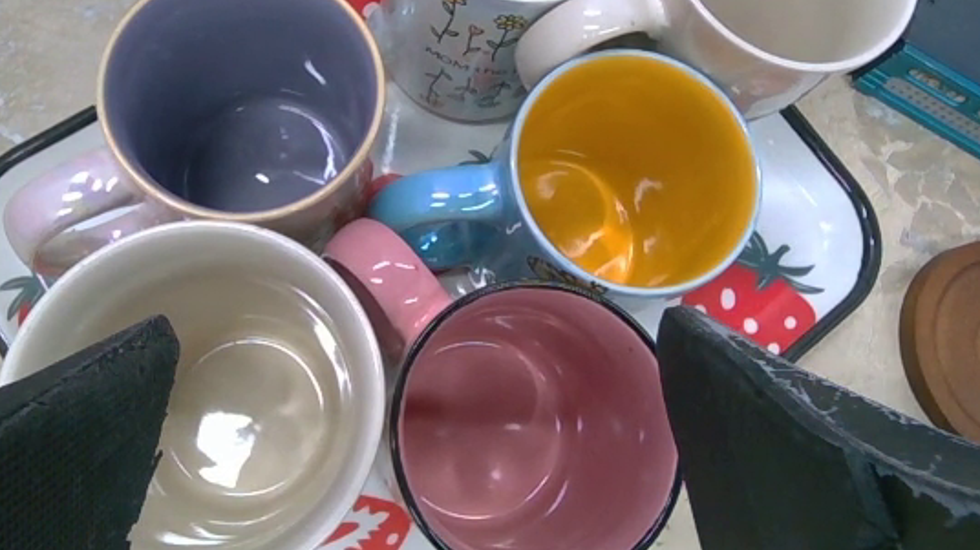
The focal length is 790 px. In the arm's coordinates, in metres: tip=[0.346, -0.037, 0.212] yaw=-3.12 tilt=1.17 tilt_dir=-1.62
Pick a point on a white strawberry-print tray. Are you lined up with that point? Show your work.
White strawberry-print tray: at (847, 225)
Where the gripper would land if lowered vertically: (391, 368)
Gap right in the picture ≈ 0.227 m
Gap up in the picture ≈ 0.083 m
Picture right, in the arm's axes = (cos(yaw), sin(yaw)) = (cos(-3.12), sin(-3.12)) = (-1.000, -0.022)
Picture up, in the arm's axes = (-sin(yaw), cos(yaw)) = (0.022, -1.000)
Move = gap right × picture right + gap up × picture up = 0.227 × (-1.000, -0.022) + 0.083 × (0.022, -1.000) = (-0.225, -0.088) m
Target = tip + move = (0.346, -0.037) + (-0.225, -0.088) = (0.121, -0.125) m
Distance to move = √((-0.225)² + (-0.088)²) = 0.242 m
Lined up (within 0.02 m)? 0.242 ≥ 0.02, so no
